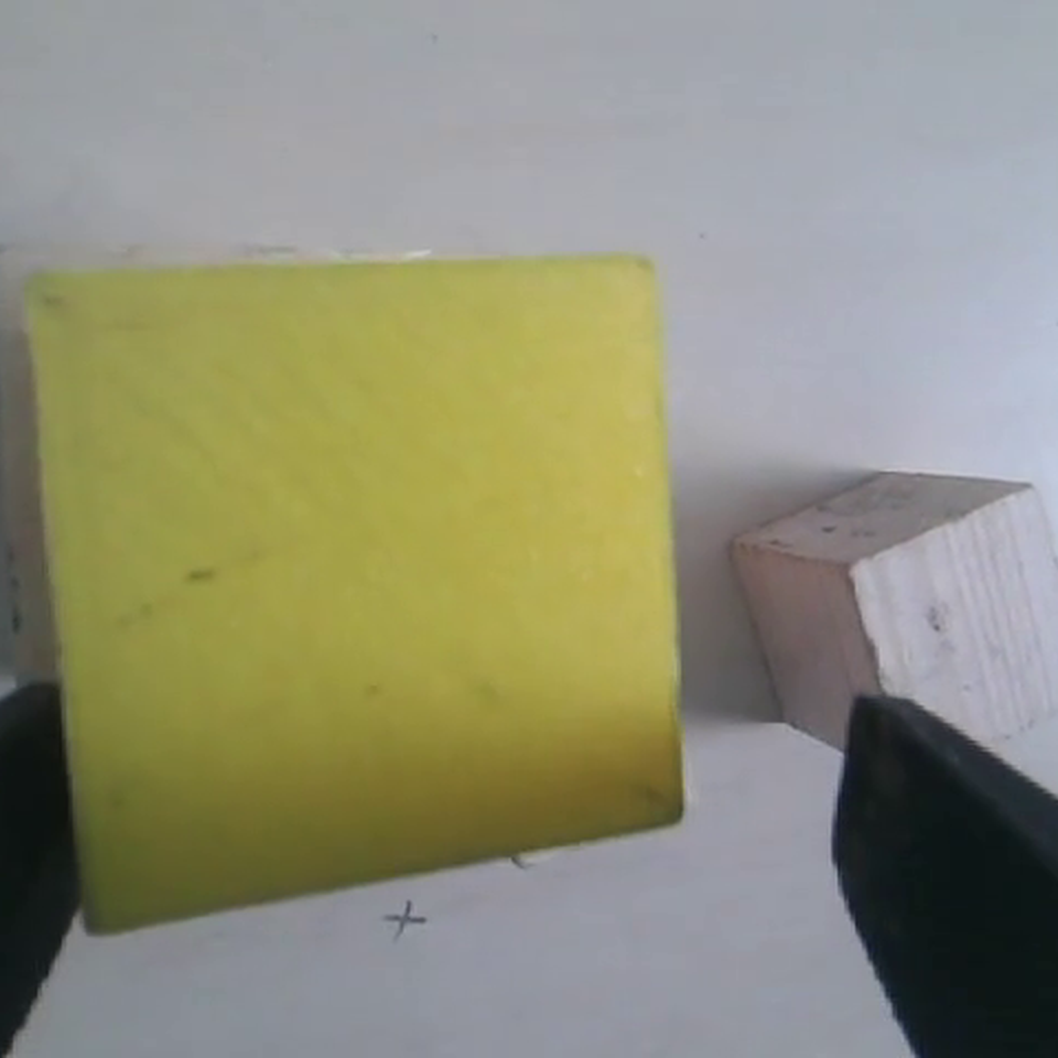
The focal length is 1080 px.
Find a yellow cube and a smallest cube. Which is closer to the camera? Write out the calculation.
Yellow cube: pixel (358, 497), depth ~ 9.9 cm
Smallest cube: pixel (918, 589), depth ~ 22.3 cm
Compare the depths: 9.9 < 22.3
Closer: yellow cube
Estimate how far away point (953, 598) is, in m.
0.23
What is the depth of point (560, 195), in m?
0.25
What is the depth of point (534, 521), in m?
0.10
